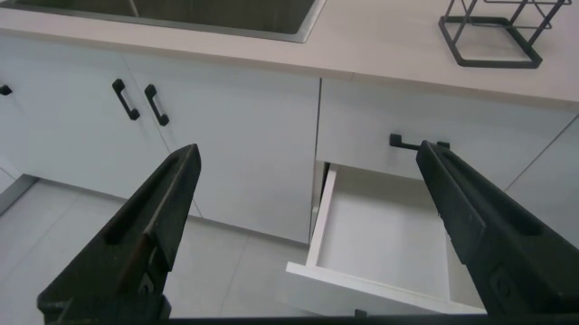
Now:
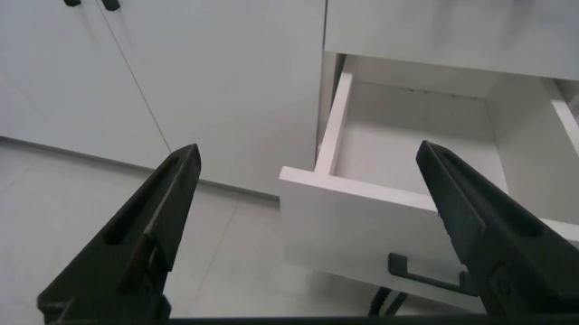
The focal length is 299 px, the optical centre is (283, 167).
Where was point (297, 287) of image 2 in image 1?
[295, 309]
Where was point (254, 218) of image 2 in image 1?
[261, 251]
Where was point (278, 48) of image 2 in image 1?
[284, 157]
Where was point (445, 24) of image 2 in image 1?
[395, 158]
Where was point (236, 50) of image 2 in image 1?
[254, 154]
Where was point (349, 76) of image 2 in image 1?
[334, 173]
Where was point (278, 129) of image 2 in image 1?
[282, 198]
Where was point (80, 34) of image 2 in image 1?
[135, 133]
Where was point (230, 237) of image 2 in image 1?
[242, 268]
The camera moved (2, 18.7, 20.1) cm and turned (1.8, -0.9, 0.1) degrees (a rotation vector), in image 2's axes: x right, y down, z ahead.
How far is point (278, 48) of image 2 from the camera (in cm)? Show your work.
Match in image 1: (284, 157)
Lens distortion: small
Corrected for the turn = (284, 157) rotated by (-1.8, 0.9, -0.1) degrees = (289, 166)
Parallax in y = 166 − 48 = 118 px
Pixels from centre = 166 − 167 = -1 px
Depth = (focal length × move down − pixels from centre × move ahead) ÷ parallax = (299 × 18.7 − (-1) × 20.1) ÷ 118 = (5591.3 − (-20.1)) ÷ 118 = 5611.4 ÷ 118 = 47.6 cm
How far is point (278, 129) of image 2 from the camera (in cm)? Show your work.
Match in image 1: (282, 198)
Lens distortion: small
Corrected for the turn = (282, 198) rotated by (-1.8, 0.9, -0.1) degrees = (287, 208)
Parallax in y = 208 − 129 = 79 px
Pixels from centre = 208 − 167 = 41 px
Depth = (focal length × move down − pixels from centre × move ahead) ÷ parallax = (299 × 18.7 − 41 × 20.1) ÷ 79 = (5591.3 − 824.1) ÷ 79 = 4767.2 ÷ 79 = 60.3 cm
